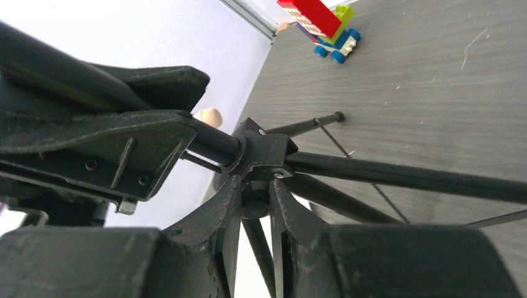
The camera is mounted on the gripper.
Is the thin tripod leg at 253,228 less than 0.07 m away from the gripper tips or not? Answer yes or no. Yes
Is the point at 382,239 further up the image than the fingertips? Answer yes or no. No
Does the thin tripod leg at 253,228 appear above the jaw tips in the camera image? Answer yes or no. No
